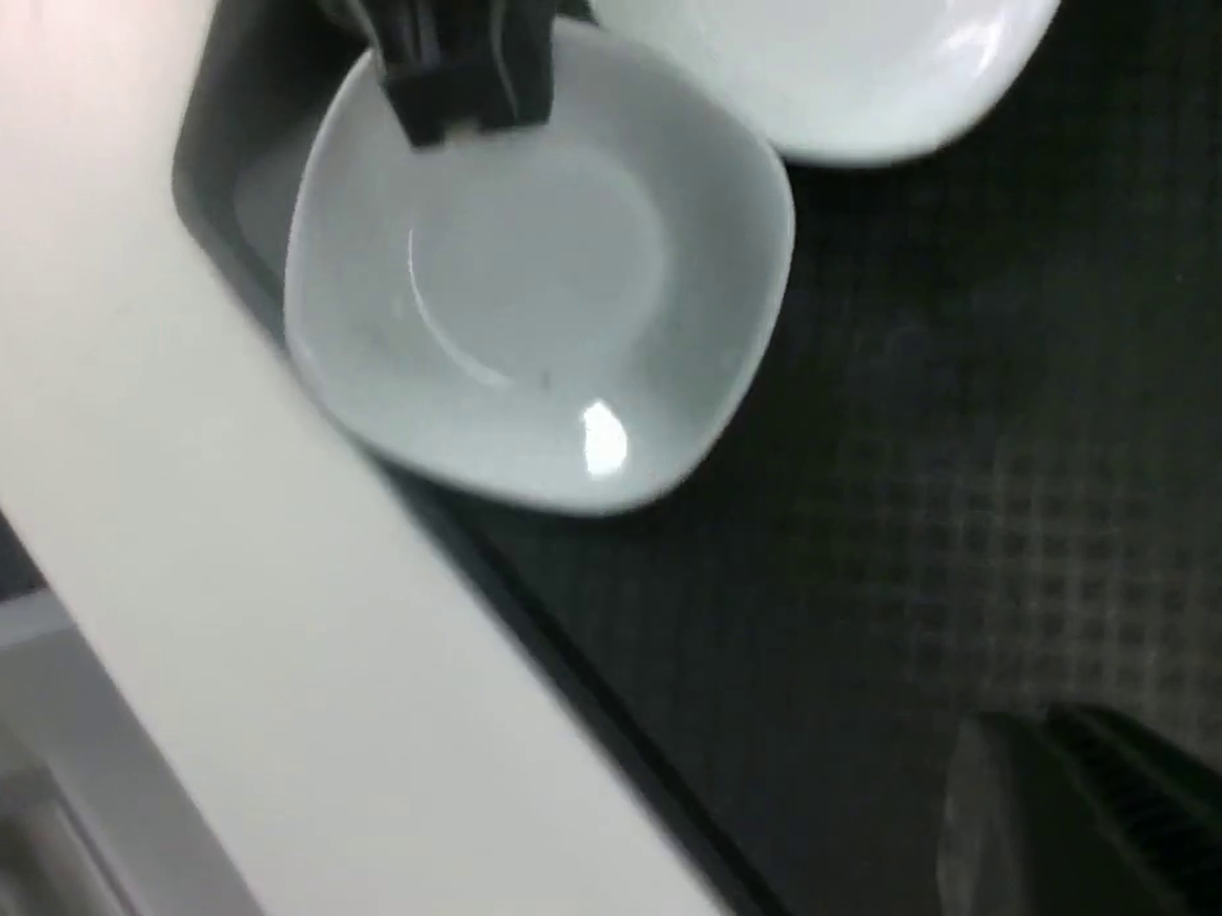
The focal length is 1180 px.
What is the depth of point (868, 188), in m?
0.350
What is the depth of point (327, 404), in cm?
33.1
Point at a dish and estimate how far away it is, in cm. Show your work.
Location: (540, 269)
Edges: (304, 180), (767, 340)
Apparent size = sqrt((767 - 304)^2 + (340 - 180)^2) = 490 px
Physical size ≈ 13.3 cm
Distance = focal length * physical size / apparent size = 1180 * 13.3 / 490 = 32.0 cm
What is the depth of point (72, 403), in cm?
37.4
